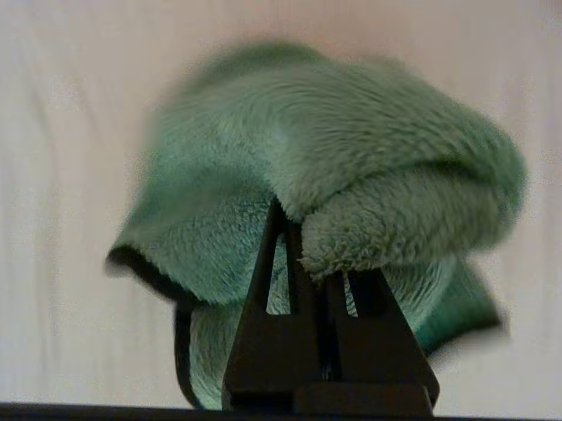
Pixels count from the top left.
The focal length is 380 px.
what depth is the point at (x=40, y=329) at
6.8 inches from the camera.

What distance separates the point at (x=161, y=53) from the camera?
Approximately 7.0 inches.

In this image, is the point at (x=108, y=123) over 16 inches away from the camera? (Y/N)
N

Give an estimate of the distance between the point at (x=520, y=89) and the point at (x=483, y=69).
About 0.8 inches, straight-line.

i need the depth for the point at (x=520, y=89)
I'd estimate 7.4 inches.

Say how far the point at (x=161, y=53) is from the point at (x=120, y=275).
I'd say 4.1 inches.

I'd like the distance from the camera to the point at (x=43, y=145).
I'd say 6.8 inches.

